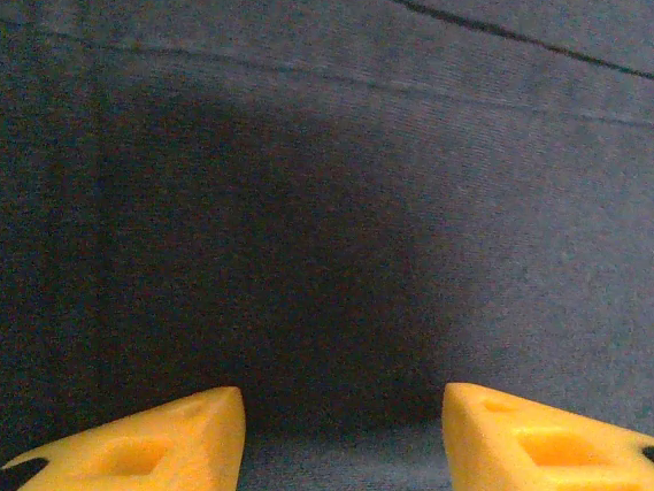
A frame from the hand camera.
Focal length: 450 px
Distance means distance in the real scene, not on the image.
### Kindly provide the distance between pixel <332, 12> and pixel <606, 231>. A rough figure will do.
10 cm

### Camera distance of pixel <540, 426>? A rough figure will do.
7 cm

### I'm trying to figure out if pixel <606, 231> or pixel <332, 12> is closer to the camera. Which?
pixel <332, 12>

